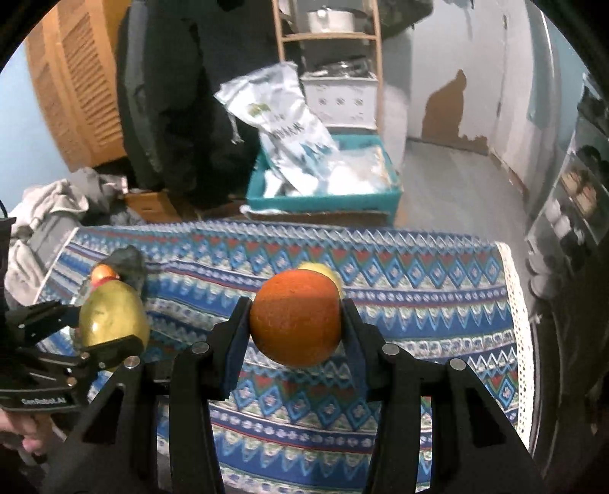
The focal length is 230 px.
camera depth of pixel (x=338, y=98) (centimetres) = 58.0
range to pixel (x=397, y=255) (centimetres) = 34.4
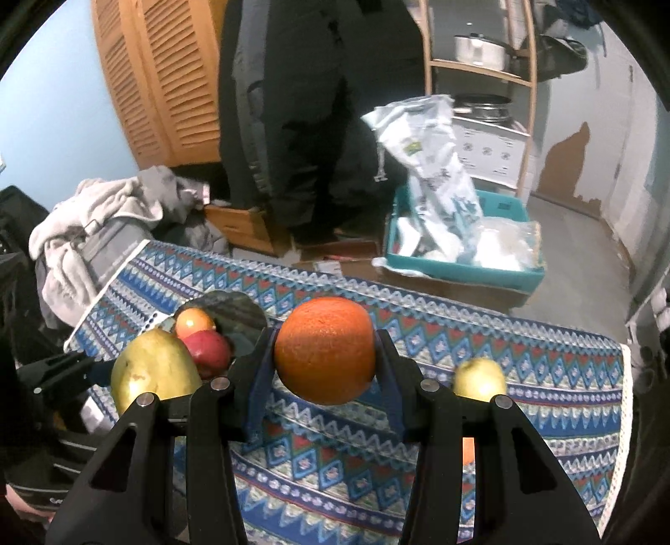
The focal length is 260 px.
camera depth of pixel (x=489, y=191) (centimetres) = 58.7
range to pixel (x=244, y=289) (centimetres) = 44.7
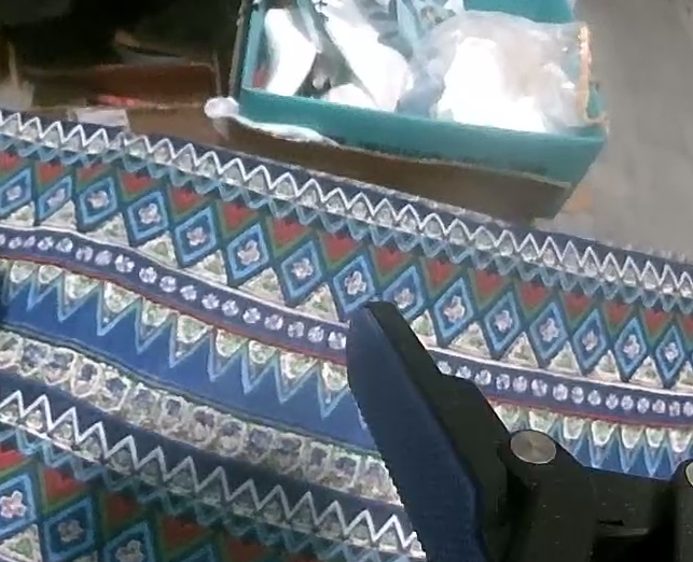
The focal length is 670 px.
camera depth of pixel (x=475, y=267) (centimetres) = 45.5
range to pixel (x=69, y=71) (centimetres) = 81.3
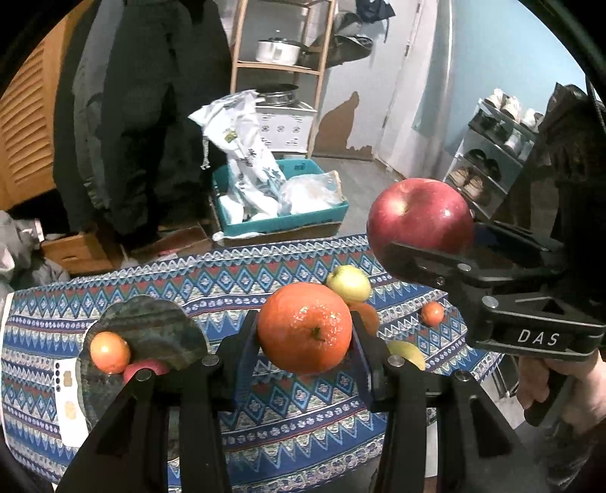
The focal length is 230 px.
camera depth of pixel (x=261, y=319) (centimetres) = 9.9
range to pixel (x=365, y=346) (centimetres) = 8.3
